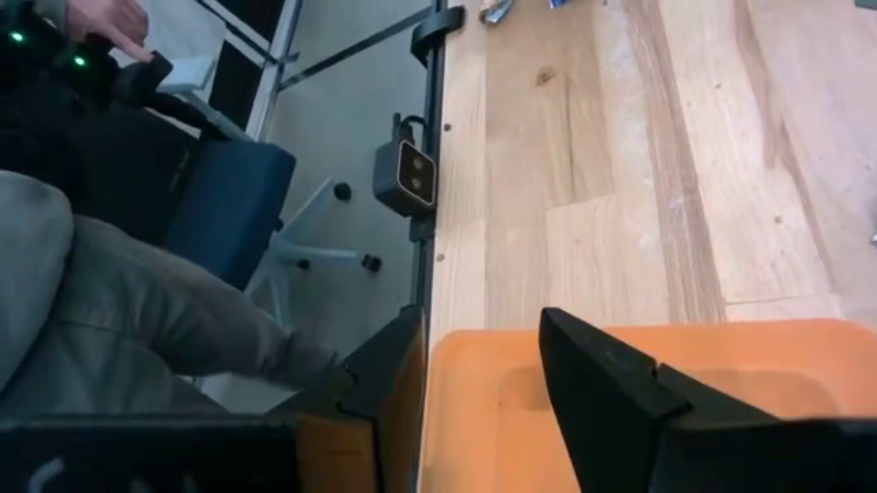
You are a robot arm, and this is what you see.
Question: what is distance of the orange tray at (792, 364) to the camera
Answer: 20.9cm

Question: how much do we shift the wrist sideways to center the fingers on the orange tray
Answer: 15.8cm to the right

